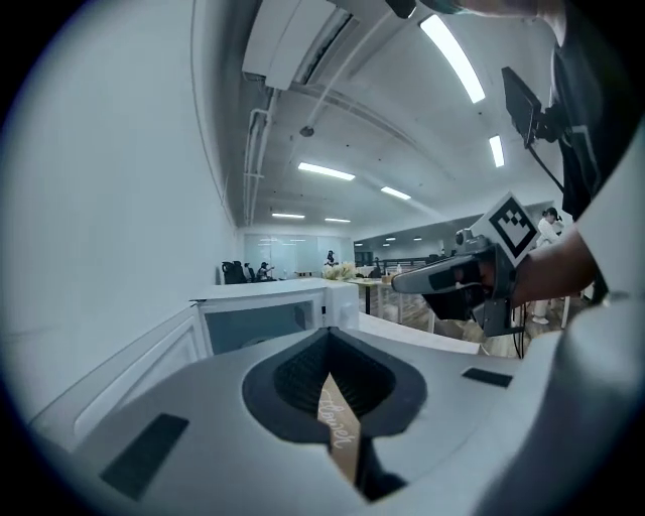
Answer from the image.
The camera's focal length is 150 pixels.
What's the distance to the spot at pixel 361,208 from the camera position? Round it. The camera is separated from the spot at pixel 361,208 by 5.6 m.
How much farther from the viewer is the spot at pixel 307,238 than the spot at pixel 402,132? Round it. In this image, the spot at pixel 307,238 is behind the spot at pixel 402,132 by roughly 3.6 m.
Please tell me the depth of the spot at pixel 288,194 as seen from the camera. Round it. The estimated depth of the spot at pixel 288,194 from the camera is 4.9 m.
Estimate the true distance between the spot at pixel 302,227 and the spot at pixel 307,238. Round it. The distance from the spot at pixel 302,227 to the spot at pixel 307,238 is 0.5 m.
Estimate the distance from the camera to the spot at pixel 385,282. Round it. The spot at pixel 385,282 appears at a camera distance of 2.1 m.
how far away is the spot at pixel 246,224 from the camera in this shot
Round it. The distance from the camera to the spot at pixel 246,224 is 5.3 m.
